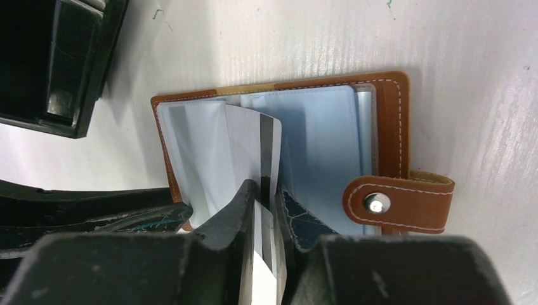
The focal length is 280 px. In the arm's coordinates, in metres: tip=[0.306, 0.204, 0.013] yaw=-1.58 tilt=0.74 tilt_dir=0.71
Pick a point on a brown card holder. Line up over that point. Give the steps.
Brown card holder: at (419, 190)
Where the gripper would land: (264, 184)
Offset right in the image ≈ 0.072 m
Offset up in the image ≈ 0.019 m, after correcting for the viewing angle (in raw pixels, the point is below the landing spot)
Image right, in the arm's axes = (cos(yaw), sin(yaw)) = (cos(-1.58), sin(-1.58)) = (-0.009, -1.000)
Image up, in the arm's axes = (-sin(yaw), cos(yaw)) = (1.000, -0.009)
Move = offset right · image right + offset up · image up = 0.072 · (-0.009, -1.000) + 0.019 · (1.000, -0.009) = (0.018, -0.072) m
New position = tip + move = (0.306, 0.204) + (0.018, -0.072) = (0.324, 0.132) m
Length of the move = √(0.018² + (-0.072)²) = 0.074 m
Already lined up (within 0.02 m)? 0.074 ≥ 0.02, so no
